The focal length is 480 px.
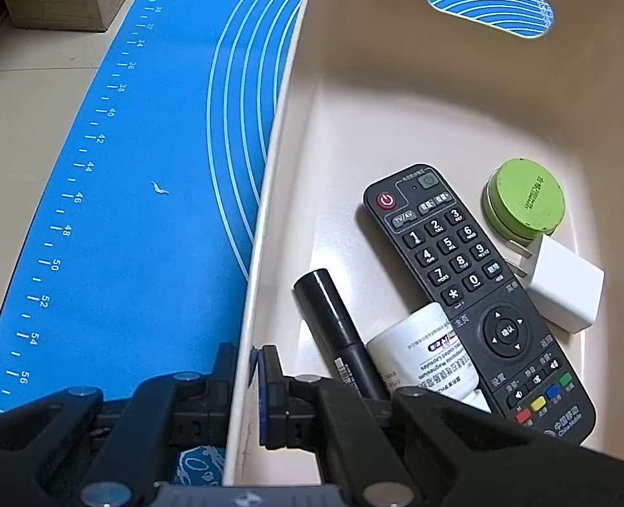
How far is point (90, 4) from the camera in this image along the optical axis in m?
0.823

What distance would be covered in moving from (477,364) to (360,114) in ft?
0.534

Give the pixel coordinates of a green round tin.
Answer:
(523,203)

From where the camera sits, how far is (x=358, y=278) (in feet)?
0.801

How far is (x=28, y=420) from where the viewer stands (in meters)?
0.070

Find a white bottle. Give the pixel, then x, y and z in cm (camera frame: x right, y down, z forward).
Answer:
(426, 354), at (4.9, 4.2, 19.6)

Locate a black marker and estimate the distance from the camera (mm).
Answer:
(339,329), 218 mm

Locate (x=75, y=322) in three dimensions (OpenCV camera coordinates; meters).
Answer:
(-0.114, 0.035, 0.213)

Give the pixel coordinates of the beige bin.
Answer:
(288, 77)

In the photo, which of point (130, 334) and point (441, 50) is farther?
point (441, 50)

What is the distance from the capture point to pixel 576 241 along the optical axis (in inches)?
10.82

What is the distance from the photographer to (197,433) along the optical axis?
9.8 centimetres

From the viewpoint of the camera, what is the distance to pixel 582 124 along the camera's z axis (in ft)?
0.917

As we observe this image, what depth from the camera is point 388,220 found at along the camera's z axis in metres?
0.240

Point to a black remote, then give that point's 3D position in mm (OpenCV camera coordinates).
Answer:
(475, 296), at (80, 21, 225)

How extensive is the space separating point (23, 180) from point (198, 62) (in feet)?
2.033

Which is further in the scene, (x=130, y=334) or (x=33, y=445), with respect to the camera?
(x=130, y=334)

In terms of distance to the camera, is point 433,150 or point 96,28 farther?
point 96,28

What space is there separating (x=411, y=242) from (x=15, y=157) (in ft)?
2.623

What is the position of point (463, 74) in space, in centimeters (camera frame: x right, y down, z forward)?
(10.2, -11.5, 29.0)

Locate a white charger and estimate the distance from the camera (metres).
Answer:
(562, 287), 0.231 metres

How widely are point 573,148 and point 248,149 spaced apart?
22.0cm

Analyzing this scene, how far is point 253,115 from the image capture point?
0.279 meters
